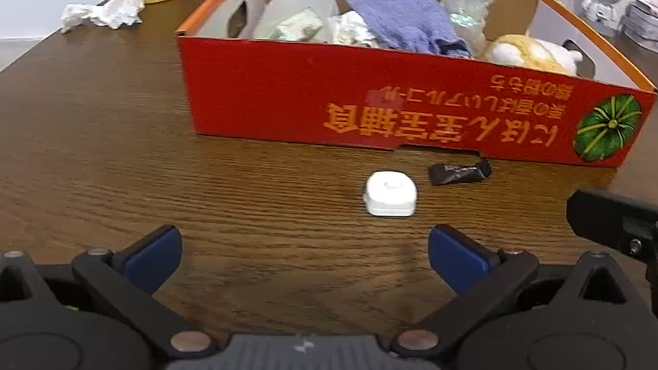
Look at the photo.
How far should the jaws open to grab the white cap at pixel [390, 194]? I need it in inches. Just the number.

1.1

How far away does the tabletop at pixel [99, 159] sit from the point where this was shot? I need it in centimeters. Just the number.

23.2

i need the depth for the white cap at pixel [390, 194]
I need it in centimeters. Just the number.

20.1

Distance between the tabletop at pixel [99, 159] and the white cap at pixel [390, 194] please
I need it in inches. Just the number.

7.3

